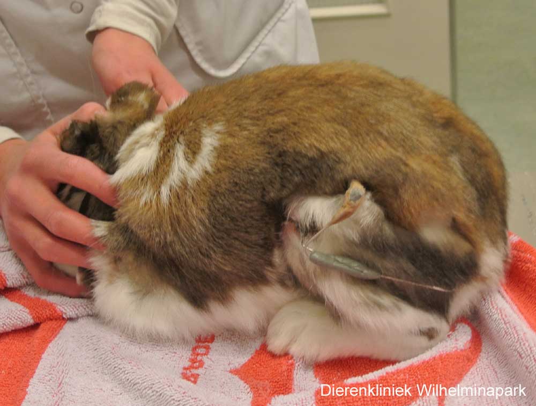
true distance the spot at pixel (35, 6) to the brown and white rabbit at (287, 191): 33.0 centimetres
the brown and white rabbit at (287, 191) z-depth: 57.9 centimetres
farther item, the spot at pixel (35, 6) vs the spot at pixel (526, 302): The spot at pixel (35, 6)
estimated 3D distance, the spot at pixel (485, 154) to the spot at pixel (526, 302): 12.3 centimetres
the spot at pixel (147, 291) depth estimate: 63.8 centimetres
estimated depth of the spot at pixel (485, 154): 60.1 centimetres
